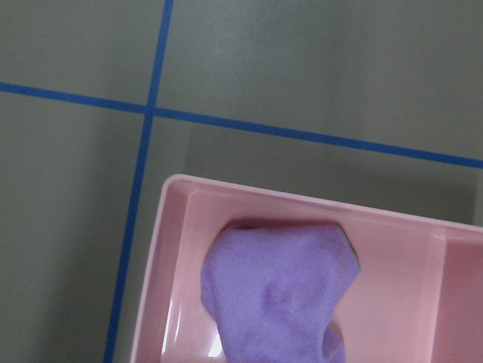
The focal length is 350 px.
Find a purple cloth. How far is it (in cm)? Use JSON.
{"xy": [275, 299], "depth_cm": 36.2}
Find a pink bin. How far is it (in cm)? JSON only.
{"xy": [170, 249], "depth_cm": 34.6}
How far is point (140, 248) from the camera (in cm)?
39.2
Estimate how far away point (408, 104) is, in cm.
41.0
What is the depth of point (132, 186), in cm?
39.6
